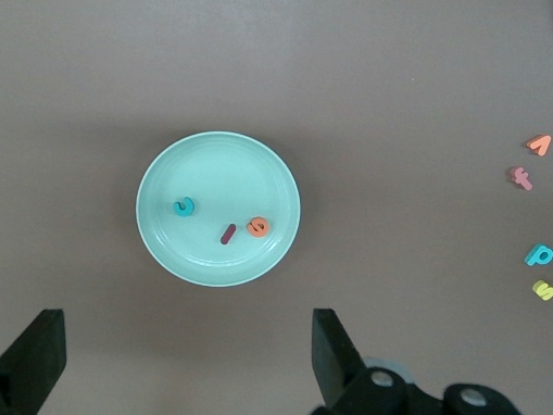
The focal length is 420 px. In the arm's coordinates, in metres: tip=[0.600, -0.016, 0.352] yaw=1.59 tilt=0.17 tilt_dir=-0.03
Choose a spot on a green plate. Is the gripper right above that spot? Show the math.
Green plate: at (236, 180)
Where the gripper would land: (209, 137)
Error right in the image ≈ 0.032 m
Error up in the image ≈ -0.059 m
Image right, in the arm's axes = (cos(yaw), sin(yaw)) = (cos(1.59), sin(1.59)) = (-0.019, 1.000)
Image up, in the arm's axes = (-sin(yaw), cos(yaw)) = (-1.000, -0.019)
Move = error right × image right + error up × image up = 0.032 × (-0.019, 1.000) + (-0.059) × (-1.000, -0.019) = (0.058, 0.033) m
Goal = tip + move = (0.600, -0.016) + (0.058, 0.033) = (0.658, 0.017) m
Distance to move = √(0.058² + 0.033²) = 0.067 m
Lined up (within 0.02 m)? 0.067 ≥ 0.02, so no
